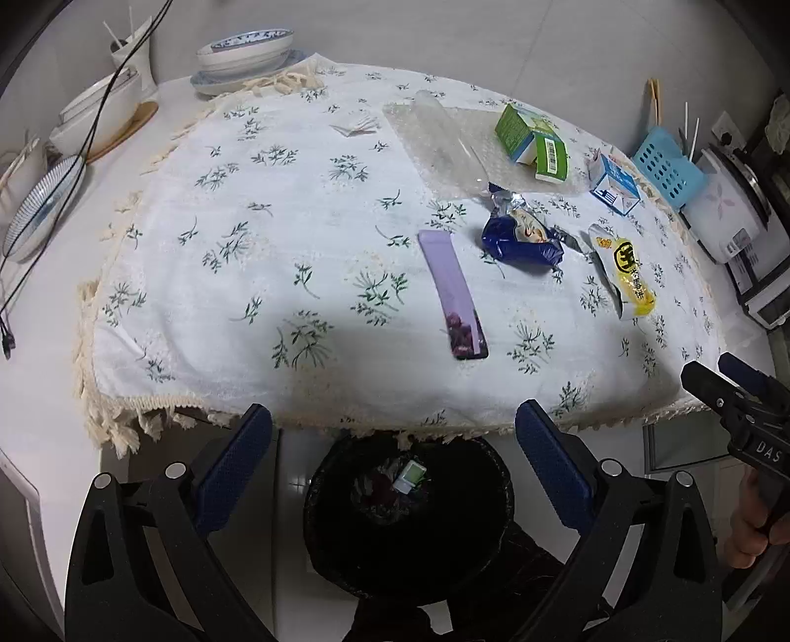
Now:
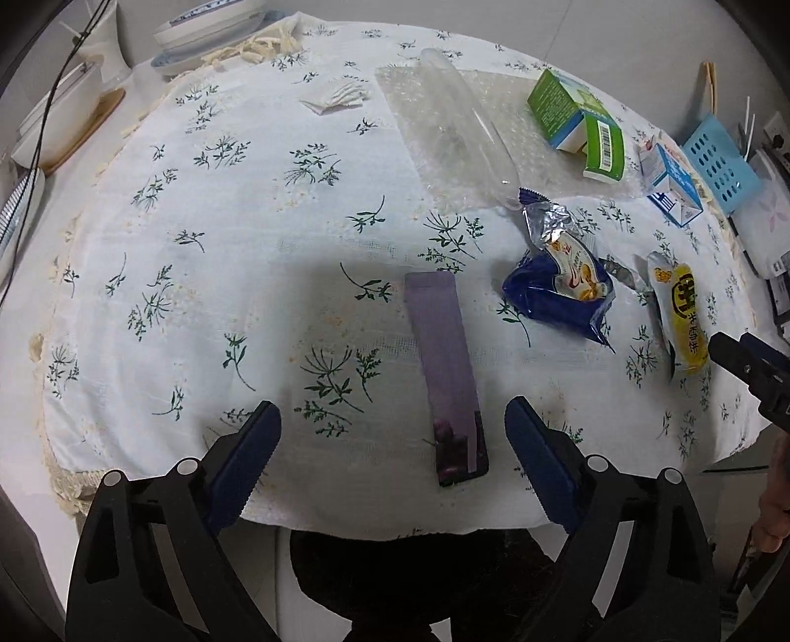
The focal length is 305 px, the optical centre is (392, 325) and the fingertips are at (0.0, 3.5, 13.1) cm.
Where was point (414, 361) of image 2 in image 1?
[429, 282]
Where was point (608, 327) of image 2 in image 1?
[561, 272]
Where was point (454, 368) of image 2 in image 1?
[457, 287]
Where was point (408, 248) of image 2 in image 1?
[418, 219]
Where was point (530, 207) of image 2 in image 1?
[496, 194]
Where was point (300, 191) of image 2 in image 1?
[342, 183]
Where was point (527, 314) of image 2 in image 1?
[500, 258]
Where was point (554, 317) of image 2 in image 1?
[519, 260]
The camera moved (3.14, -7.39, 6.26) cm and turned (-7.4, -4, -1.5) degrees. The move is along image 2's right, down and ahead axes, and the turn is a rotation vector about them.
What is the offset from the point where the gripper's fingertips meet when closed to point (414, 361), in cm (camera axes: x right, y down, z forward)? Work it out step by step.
Same point in image 1: (429, 282)
Lens distortion: small
Without the rotation = (429, 282) rotated by (7.4, 4, 1.5) degrees = (454, 241)
Disparity in y = 241 - 361 = -120 px
Pixels from centre = 241 - 325 = -84 px
Depth = (focal length * move down - pixels from centre * move ahead) / disparity = (305 * (-7.39) - (-84) * 6.26) / (-120) = (-2253.95 - (-525.84)) / (-120) = -1728.11 / (-120) = 14.4 cm
Right of the camera = (x - centre x) * depth / focal length = (414 - 392) * 14.4 / 305 = 1.0 cm
Down from the camera = (y - centre y) * depth / focal length = (361 - 325) * 14.4 / 305 = 1.7 cm
Offset = (right, down, depth) - fingertips = (1.0, 1.7, 14.4) - (0.0, 3.5, 13.1) = (1.0, -1.8, 1.3) cm
Between the fingers? no
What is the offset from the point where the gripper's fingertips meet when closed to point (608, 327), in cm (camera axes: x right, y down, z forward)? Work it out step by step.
Same point in image 1: (561, 272)
Lens distortion: too large to triangulate
Depth ≈ 16.0 cm
Right of the camera ≈ 13.9 cm
Down from the camera ≈ 0.2 cm
Offset = (right, down, depth) - fingertips = (13.9, 0.2, 16.0) - (0.0, 3.5, 13.1) = (13.9, -3.3, 2.9) cm
Between the fingers? no
